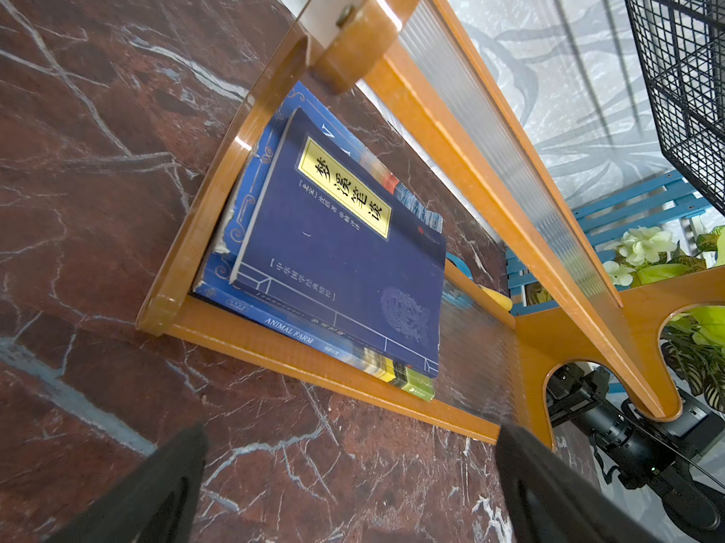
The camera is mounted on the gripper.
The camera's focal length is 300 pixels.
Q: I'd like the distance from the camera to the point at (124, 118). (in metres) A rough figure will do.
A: 0.18
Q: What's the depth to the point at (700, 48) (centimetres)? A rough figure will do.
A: 33
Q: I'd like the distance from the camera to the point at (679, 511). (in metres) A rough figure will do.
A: 0.37
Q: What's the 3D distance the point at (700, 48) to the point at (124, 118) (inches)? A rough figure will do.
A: 21
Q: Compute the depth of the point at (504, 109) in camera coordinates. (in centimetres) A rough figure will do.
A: 22
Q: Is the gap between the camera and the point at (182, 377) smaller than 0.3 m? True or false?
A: True
